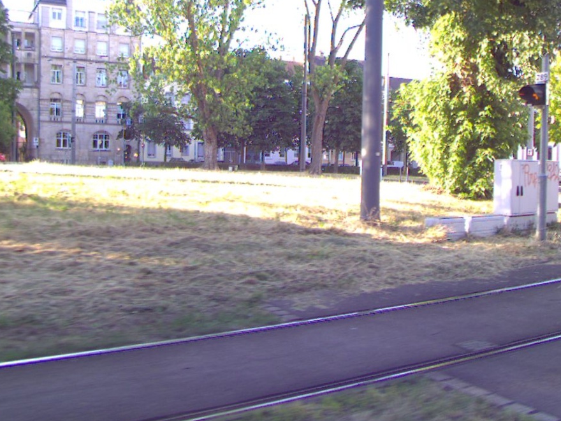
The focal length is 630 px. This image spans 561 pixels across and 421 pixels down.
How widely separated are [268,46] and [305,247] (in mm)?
36674

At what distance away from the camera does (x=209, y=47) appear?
38285mm

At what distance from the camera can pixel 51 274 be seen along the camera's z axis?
21.0ft

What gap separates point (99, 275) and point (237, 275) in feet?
4.98

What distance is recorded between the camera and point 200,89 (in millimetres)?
40140

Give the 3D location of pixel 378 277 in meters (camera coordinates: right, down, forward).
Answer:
(1.18, 0.77, 7.68)

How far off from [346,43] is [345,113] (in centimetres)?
2196

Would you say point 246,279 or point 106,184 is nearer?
point 246,279

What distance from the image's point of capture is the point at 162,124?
71048 millimetres

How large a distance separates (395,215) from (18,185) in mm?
7273

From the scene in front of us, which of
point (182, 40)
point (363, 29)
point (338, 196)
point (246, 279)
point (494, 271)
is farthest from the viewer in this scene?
point (182, 40)

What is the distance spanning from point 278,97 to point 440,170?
4906 cm

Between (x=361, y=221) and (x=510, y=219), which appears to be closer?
(x=361, y=221)

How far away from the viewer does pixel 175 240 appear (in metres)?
8.07

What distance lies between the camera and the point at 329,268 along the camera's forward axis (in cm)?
773

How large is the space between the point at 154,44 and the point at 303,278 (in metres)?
32.6

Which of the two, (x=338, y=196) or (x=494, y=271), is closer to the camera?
(x=494, y=271)

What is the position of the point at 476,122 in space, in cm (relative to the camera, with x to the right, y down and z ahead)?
(516, -224, 1669)

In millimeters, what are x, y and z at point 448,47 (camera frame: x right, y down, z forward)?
(4105, -3841, 15382)

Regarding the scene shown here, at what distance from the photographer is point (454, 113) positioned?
16.6 m

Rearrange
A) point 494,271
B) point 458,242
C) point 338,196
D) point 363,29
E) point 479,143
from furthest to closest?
1. point 479,143
2. point 338,196
3. point 363,29
4. point 458,242
5. point 494,271

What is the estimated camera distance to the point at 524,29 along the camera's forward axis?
14.4 meters

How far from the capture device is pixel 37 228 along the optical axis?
8.25 m
